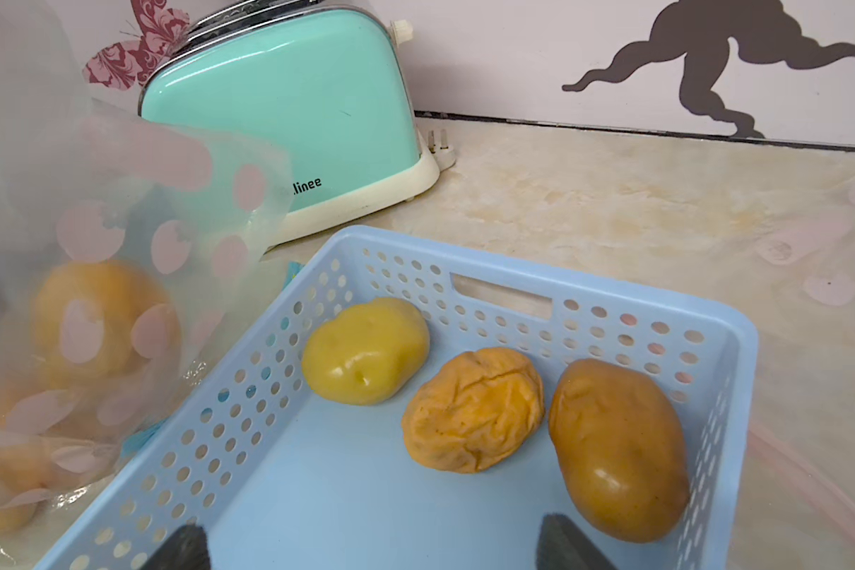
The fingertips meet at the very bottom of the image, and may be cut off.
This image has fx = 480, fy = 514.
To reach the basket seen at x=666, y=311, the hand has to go right.
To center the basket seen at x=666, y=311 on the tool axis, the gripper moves 14.6 centimeters to the right and 3.3 centimeters down.
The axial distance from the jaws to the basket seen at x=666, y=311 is 14.5 centimeters.
